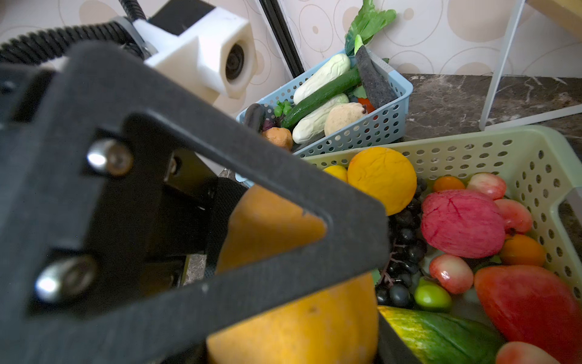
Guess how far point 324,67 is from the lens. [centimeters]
40.0 cm.

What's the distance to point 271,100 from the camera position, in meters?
Roughly 0.462 m from the viewpoint.

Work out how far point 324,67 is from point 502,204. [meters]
~0.337 m

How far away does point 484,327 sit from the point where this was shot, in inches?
6.5 in.

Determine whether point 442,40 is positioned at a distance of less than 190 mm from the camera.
no

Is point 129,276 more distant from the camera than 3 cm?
yes

